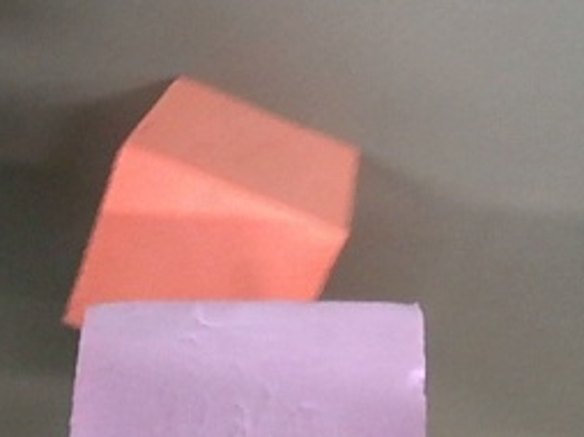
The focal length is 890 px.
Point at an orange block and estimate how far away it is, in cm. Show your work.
Pixel: (226, 205)
Edges: (106, 194), (329, 266)
Apparent size = √((329 - 106)² + (266 - 194)²) = 234 px
Actual size ≈ 6.0 cm
Depth = focal length × actual size / apparent size = 890 × 6.0 / 234 = 22.8 cm
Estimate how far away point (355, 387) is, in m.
0.143
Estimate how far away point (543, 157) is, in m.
0.275
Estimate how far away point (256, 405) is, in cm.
14.1
